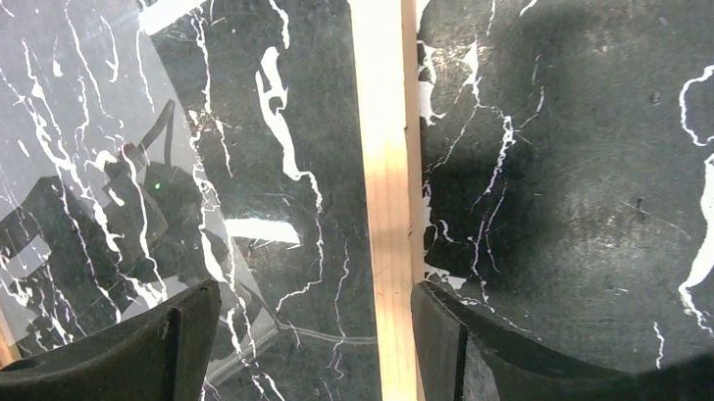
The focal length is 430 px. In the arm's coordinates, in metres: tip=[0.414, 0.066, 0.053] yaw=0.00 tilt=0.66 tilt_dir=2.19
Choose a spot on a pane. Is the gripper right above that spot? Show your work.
Pane: at (148, 154)
Spot straight below the gripper: (352, 252)
Gap right in the image ≈ -0.105 m
Gap up in the image ≈ 0.036 m
Image right, in the arm's axes = (cos(yaw), sin(yaw)) = (cos(0.00), sin(0.00)) = (1.000, 0.000)
Image up, in the arm's axes = (-sin(yaw), cos(yaw)) = (0.000, 1.000)
Move = gap right × image right + gap up × image up = -0.105 × (1.000, 0.000) + 0.036 × (0.000, 1.000) = (-0.105, 0.036) m
Target = tip + move = (0.414, 0.066) + (-0.105, 0.036) = (0.309, 0.102) m
Length of the move = √((-0.105)² + 0.036²) = 0.111 m
Lined up (within 0.02 m)? 0.111 ≥ 0.02, so no
